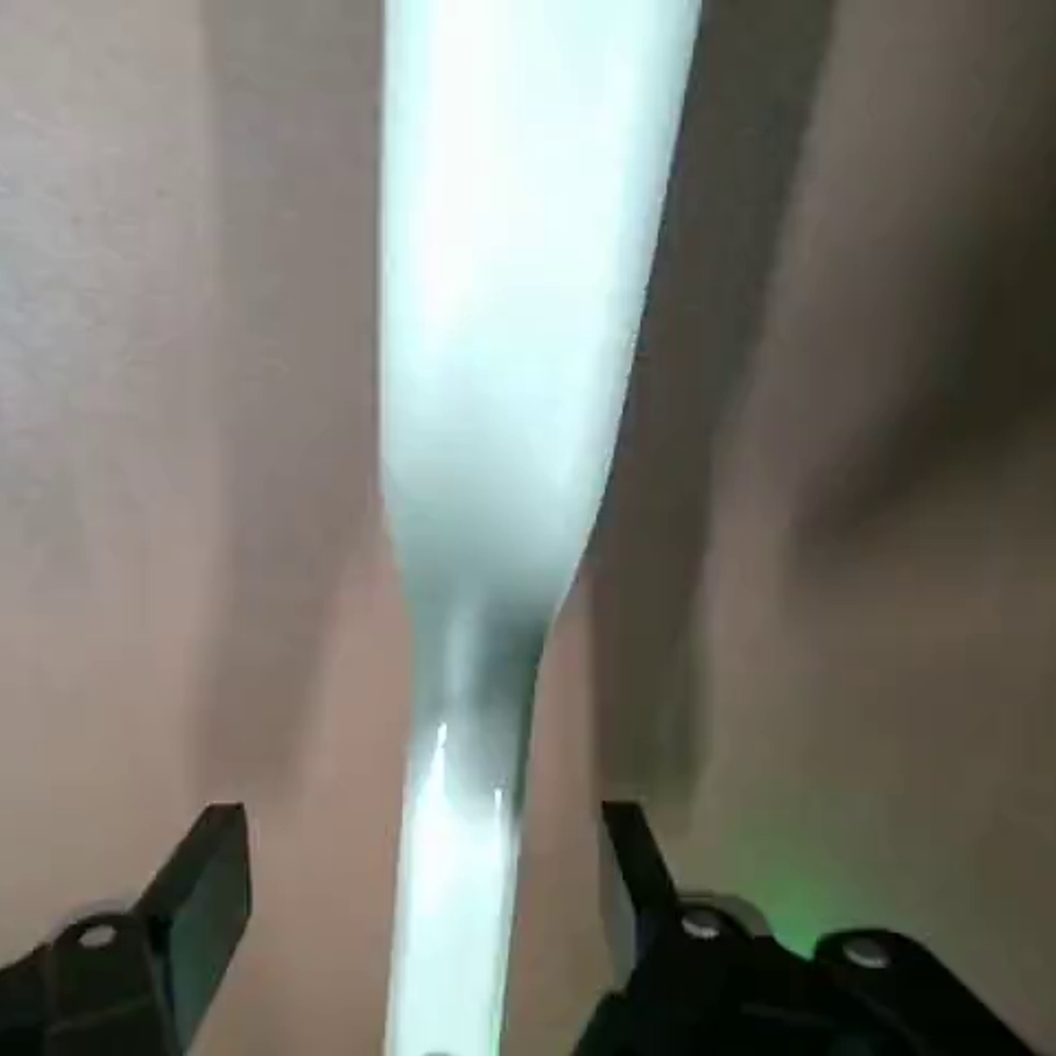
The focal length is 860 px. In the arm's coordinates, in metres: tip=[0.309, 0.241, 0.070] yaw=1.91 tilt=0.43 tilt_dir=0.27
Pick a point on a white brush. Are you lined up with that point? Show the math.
White brush: at (529, 108)
Where the gripper would land: (429, 830)
Gap right in the picture: about 0.017 m
Gap up in the picture: about 0.116 m
Picture right, in the arm's axes = (cos(yaw), sin(yaw)) = (cos(1.91), sin(1.91)) = (-0.333, 0.943)
Picture up, in the arm's axes = (-sin(yaw), cos(yaw)) = (-0.943, -0.333)
Move = gap right * picture right + gap up * picture up = 0.017 * (-0.333, 0.943) + 0.116 * (-0.943, -0.333) = (-0.115, -0.023) m
Goal = tip + move = (0.309, 0.241) + (-0.115, -0.023) = (0.194, 0.218) m
Distance to move = sqrt((-0.115)^2 + (-0.023)^2) = 0.117 m
Lined up (within 0.02 m)? 0.117 >= 0.02, so no
